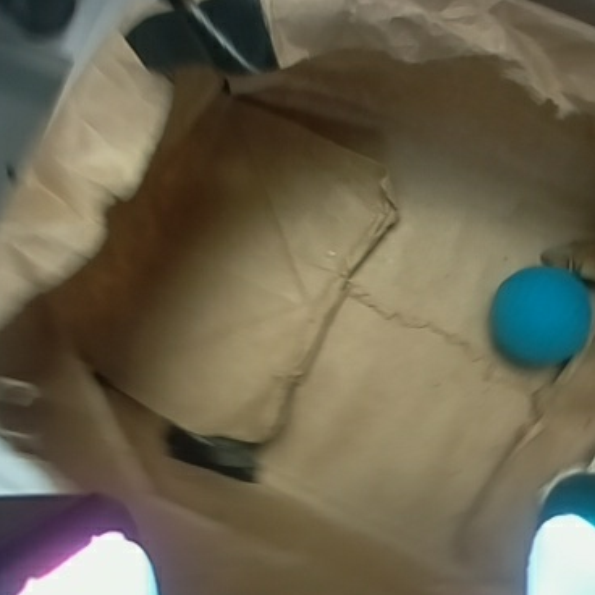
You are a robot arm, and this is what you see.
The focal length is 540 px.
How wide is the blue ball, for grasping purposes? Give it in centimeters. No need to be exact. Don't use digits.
four centimetres
